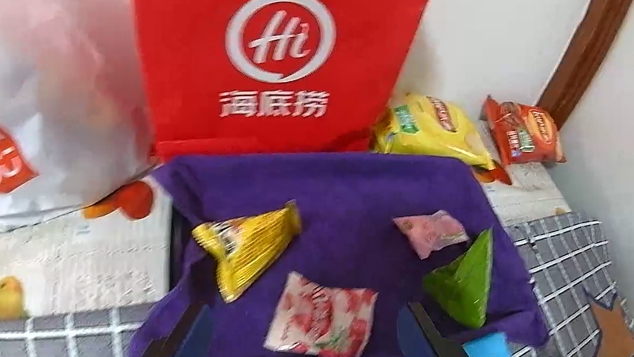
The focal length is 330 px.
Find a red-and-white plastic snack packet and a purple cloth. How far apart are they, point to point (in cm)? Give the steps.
Red-and-white plastic snack packet: pixel (327, 322), depth ~ 24.0 cm
Purple cloth: pixel (348, 196), depth ~ 34.3 cm
Difference in the image plane ~ 10.6 cm
Depth difference = 34.3 - 24.0 = 10.3 cm
Distance = sqrt(difference in the image plane**2 + depth difference**2) = sqrt(10.6**2 + 10.3**2) = 14.8 cm
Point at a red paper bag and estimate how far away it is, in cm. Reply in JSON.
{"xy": [279, 12], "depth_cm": 20.9}
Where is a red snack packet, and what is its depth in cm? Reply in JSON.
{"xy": [523, 131], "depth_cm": 44.4}
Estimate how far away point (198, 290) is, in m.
0.243
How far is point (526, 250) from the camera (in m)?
0.344
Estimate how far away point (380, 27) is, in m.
0.231
